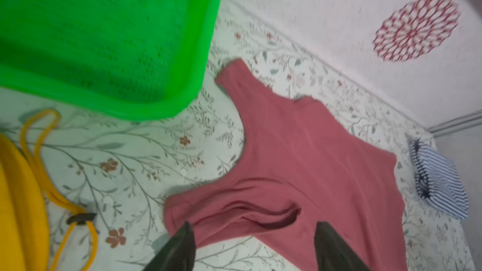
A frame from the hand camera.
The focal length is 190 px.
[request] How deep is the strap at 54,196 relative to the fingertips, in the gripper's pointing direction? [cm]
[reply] The along-axis distance from the fingertips to the strap at 54,196 works out to 8.3 cm.
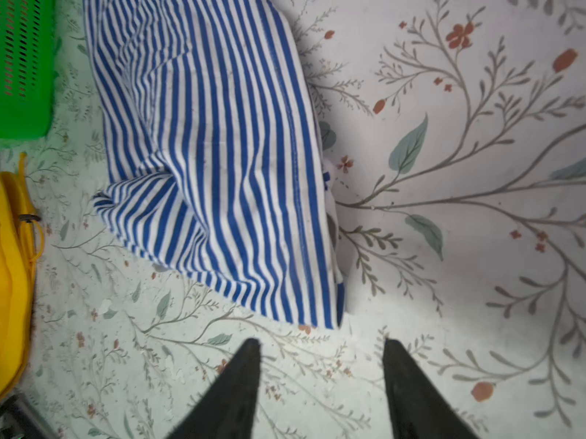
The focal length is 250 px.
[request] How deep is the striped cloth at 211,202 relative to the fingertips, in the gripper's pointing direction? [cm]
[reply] The along-axis distance from the fingertips to the striped cloth at 211,202 works out to 9.2 cm.
